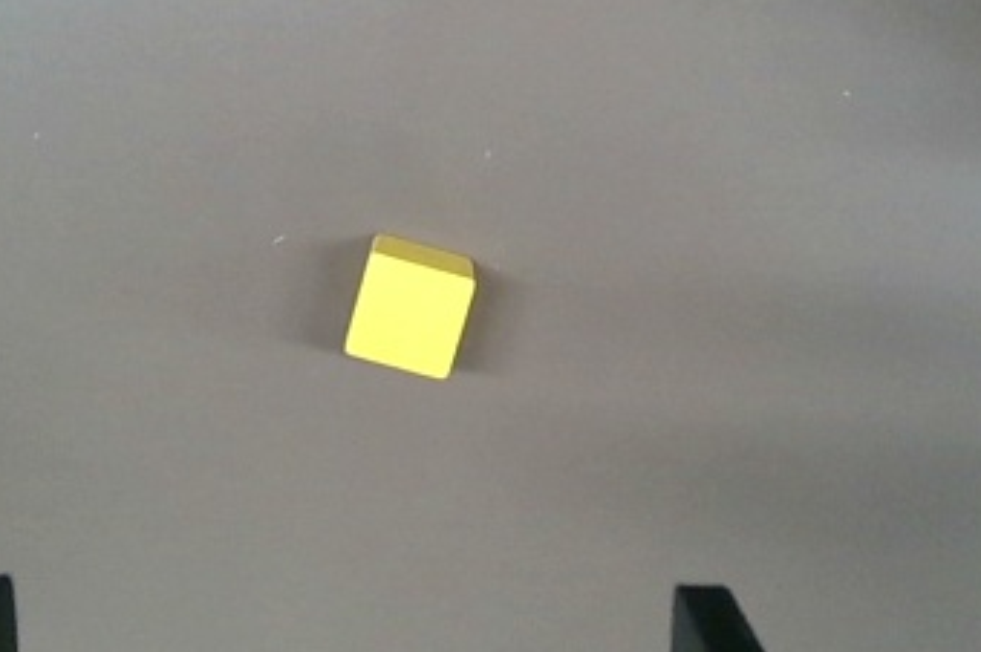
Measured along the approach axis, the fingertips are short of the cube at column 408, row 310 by 347mm.
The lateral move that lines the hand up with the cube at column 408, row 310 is 5mm right.
